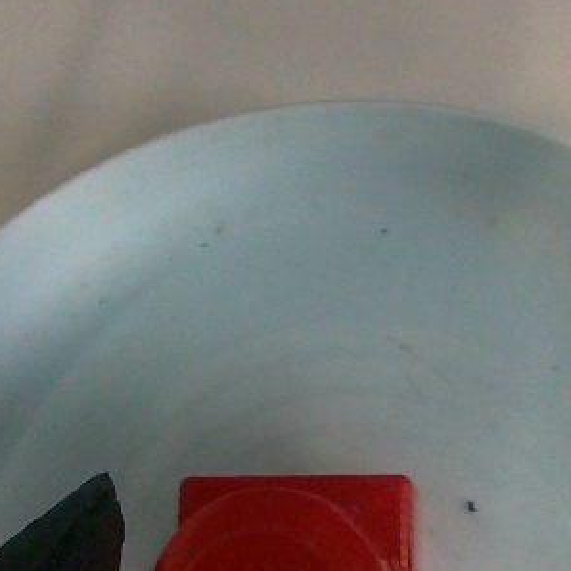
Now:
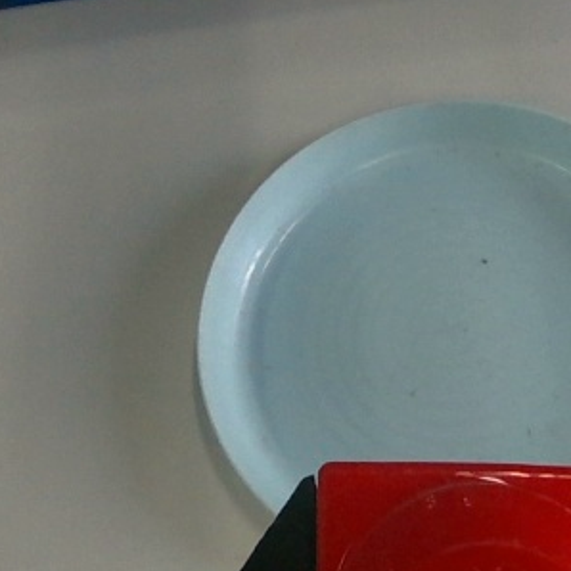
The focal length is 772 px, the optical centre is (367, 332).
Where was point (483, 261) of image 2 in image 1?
[484, 444]
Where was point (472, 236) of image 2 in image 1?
[479, 378]
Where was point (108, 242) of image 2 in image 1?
out of view
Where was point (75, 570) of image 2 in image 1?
out of view
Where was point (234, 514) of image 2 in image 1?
out of view
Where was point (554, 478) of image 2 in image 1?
on the gripper
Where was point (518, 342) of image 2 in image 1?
out of view
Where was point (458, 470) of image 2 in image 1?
on the gripper
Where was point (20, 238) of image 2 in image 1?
out of view
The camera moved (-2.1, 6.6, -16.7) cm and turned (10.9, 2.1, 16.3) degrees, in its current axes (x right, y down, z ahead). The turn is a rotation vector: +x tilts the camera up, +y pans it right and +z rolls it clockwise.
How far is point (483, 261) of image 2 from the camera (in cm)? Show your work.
In image 1: (484, 444)
Lens distortion: small
Without the rotation = (484, 444) rotated by (-10.9, -2.1, -16.3) degrees = (509, 561)
Shift in y = 561 - 261 = 300 px
Pixels from centre = 561 - 332 = 229 px
Depth = (focal length × move down - pixels from centre × move ahead) / shift = (772 × 6.6 - 229 × (-16.7)) / 300 = (5095.2 - (-3824.3)) / 300 = 8919.5 / 300 = 29.7 cm
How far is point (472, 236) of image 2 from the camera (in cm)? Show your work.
In image 1: (479, 378)
Lens distortion: small
Without the rotation = (479, 378) rotated by (-10.9, -2.1, -16.3) degrees = (483, 496)
Shift in y = 496 - 236 = 260 px
Pixels from centre = 496 - 332 = 164 px
Depth = (focal length × move down - pixels from centre × move ahead) / shift = (772 × 6.6 - 164 × (-16.7)) / 260 = (5095.2 - (-2738.8)) / 260 = 7834 / 260 = 30.1 cm
